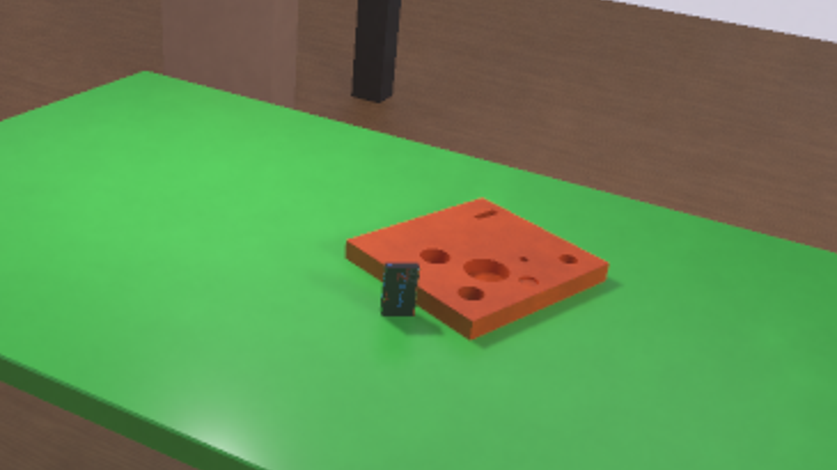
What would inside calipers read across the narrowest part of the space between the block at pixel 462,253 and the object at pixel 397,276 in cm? 0.9
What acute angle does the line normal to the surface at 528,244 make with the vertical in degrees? 0
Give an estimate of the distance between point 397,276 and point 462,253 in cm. 12.3
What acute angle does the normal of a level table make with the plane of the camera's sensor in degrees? 27
